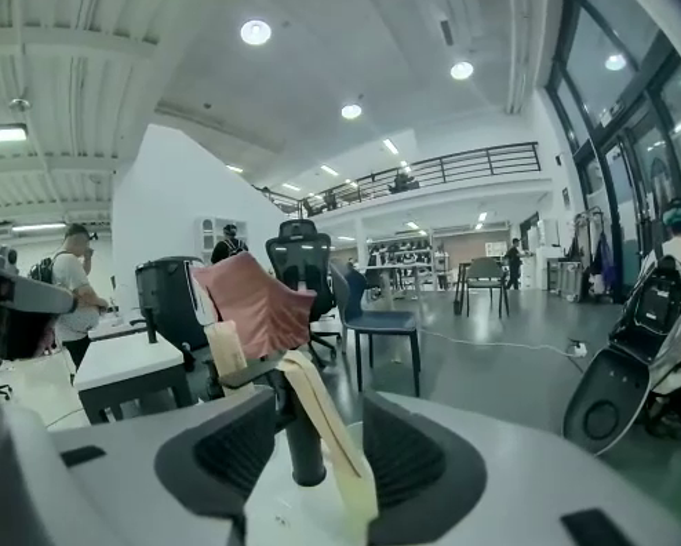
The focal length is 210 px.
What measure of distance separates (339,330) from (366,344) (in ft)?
1.413

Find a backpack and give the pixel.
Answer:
[669,292]

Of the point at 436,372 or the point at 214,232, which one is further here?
the point at 214,232

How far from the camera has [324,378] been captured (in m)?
1.324

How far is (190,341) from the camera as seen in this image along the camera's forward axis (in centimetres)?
182.2

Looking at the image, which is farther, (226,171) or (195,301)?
(226,171)

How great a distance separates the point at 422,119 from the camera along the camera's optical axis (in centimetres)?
507.1

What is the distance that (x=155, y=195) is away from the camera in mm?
2282

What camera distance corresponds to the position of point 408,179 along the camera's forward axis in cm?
573.4

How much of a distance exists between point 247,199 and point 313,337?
11.186ft

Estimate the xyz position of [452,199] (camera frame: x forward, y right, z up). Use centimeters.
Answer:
(483.2, 279.9, 185.4)

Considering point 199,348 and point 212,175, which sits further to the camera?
point 212,175

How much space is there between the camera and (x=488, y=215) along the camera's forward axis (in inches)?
209.38

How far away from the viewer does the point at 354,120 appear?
5.533 meters

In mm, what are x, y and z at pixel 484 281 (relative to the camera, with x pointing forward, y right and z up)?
(2452, 1871, -85)

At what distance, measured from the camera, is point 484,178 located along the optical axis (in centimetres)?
435.8

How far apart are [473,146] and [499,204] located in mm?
1644

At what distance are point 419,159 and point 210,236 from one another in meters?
5.664

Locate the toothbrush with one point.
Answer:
(324, 422)

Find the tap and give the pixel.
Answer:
[298,429]
